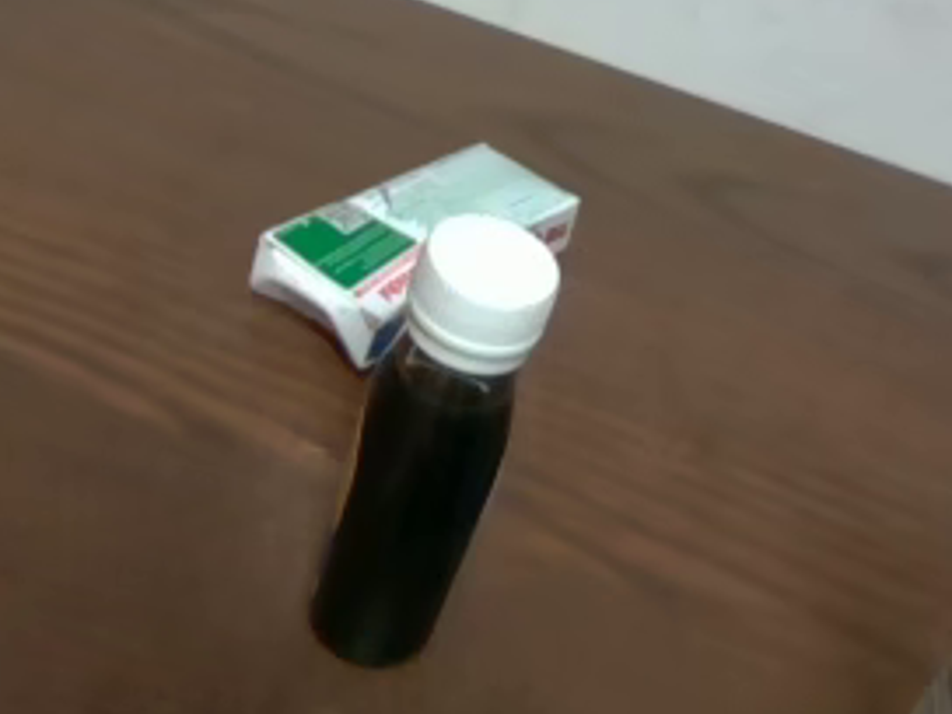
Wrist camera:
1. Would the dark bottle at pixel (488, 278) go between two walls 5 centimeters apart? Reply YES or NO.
YES.
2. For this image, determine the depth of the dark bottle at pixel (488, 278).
About 23.2 centimeters.
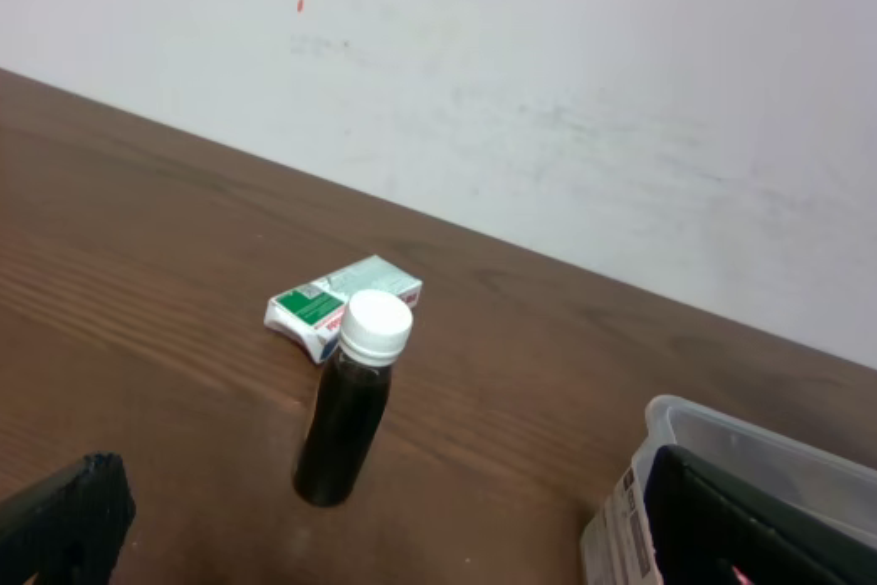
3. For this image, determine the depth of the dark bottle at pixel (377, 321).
About 23.0 centimeters.
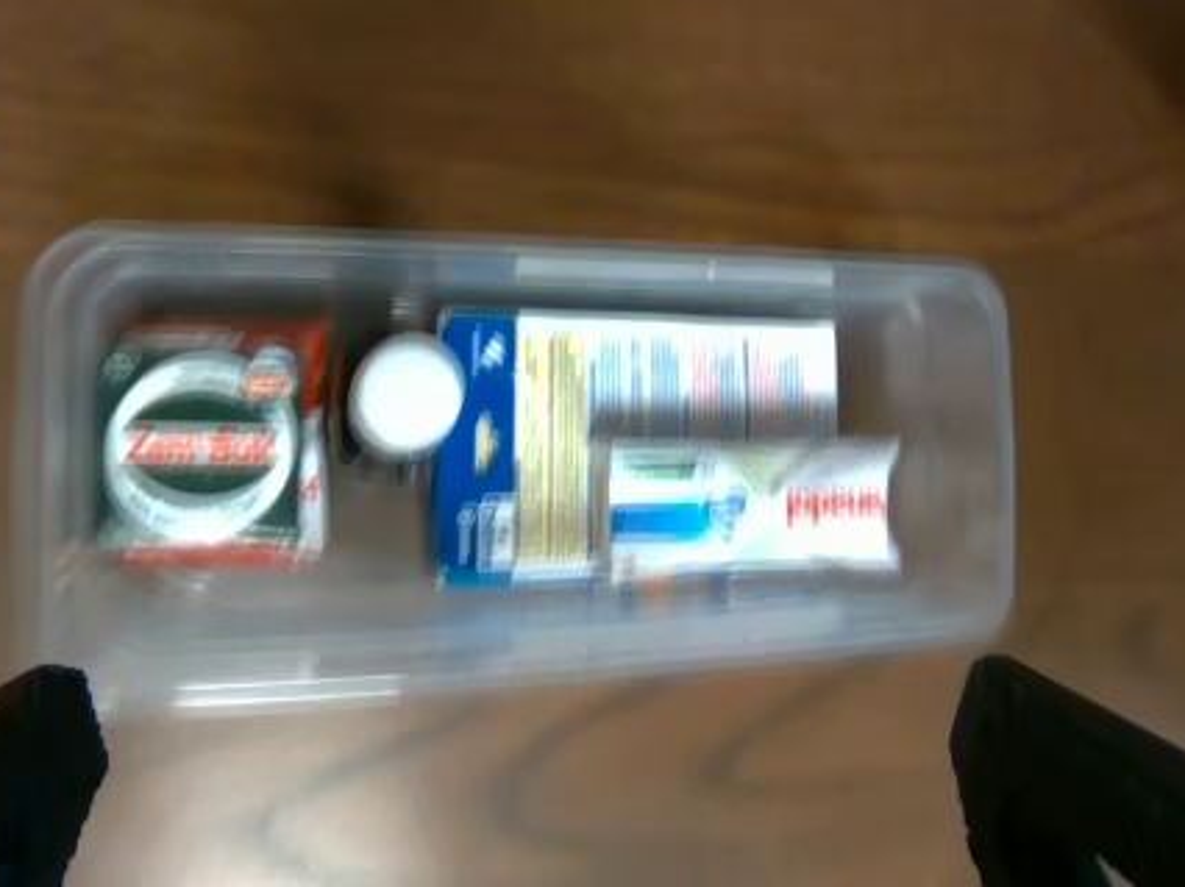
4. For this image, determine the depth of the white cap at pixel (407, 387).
About 26.6 centimeters.
